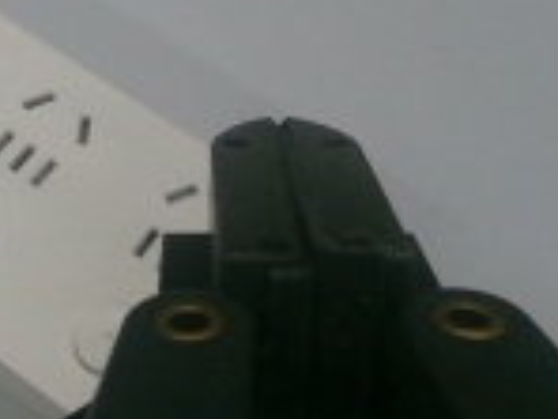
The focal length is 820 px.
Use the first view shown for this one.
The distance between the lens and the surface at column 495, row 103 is 25.4 centimetres.
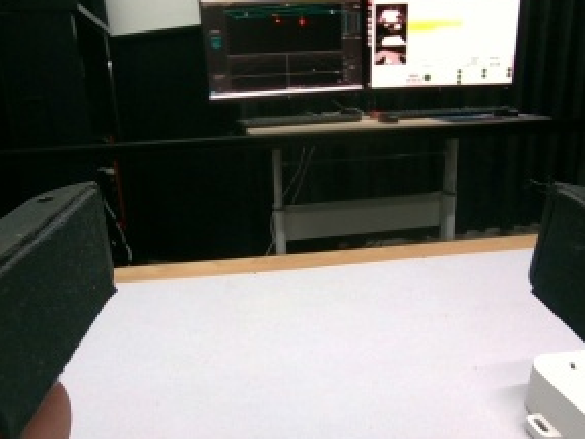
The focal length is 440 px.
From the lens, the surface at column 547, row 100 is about 242.7 centimetres away.
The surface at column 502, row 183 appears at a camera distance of 252.0 centimetres.
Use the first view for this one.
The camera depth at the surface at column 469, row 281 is 22.9 centimetres.
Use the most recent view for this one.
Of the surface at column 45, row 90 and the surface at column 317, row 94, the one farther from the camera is the surface at column 317, row 94.
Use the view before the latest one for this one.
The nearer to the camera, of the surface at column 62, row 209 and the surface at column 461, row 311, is the surface at column 461, row 311.
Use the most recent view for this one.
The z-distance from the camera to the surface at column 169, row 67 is 202.8 centimetres.
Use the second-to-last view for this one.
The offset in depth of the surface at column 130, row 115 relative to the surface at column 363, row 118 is -4.7 centimetres.
